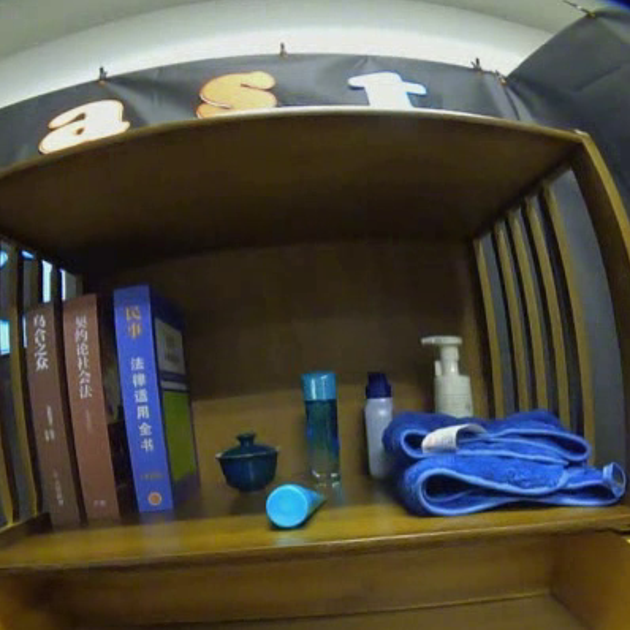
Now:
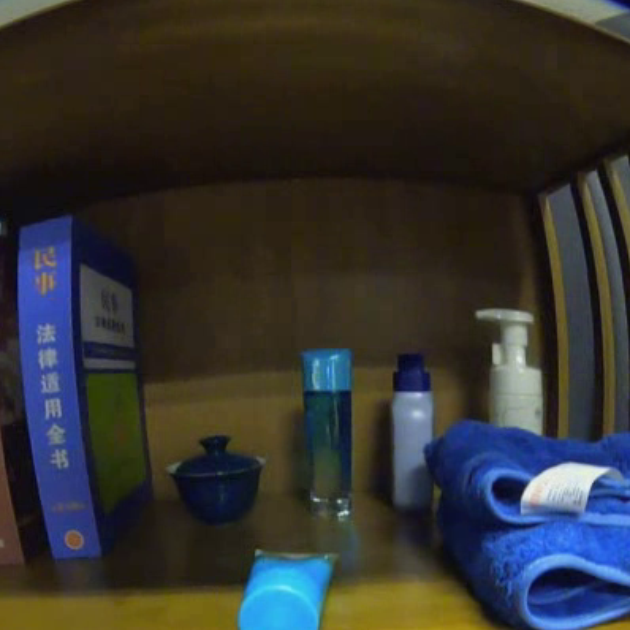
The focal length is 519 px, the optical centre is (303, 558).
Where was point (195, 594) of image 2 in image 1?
[236, 517]
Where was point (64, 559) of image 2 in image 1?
[147, 512]
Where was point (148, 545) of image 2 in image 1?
[202, 505]
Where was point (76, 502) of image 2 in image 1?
[158, 473]
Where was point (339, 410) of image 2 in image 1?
[329, 413]
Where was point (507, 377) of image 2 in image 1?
[445, 383]
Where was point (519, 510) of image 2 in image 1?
[421, 451]
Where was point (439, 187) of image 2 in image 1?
[397, 245]
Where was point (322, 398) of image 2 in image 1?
[317, 405]
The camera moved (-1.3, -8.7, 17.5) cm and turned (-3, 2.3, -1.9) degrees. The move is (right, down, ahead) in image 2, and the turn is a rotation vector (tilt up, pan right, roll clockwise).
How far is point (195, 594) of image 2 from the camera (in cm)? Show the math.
In image 1: (236, 517)
Lens distortion: too large to triangulate
Estimated depth: about 26.4 cm
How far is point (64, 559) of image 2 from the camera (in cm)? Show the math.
In image 1: (147, 512)
Lens distortion: too large to triangulate
Estimated depth: about 32.6 cm
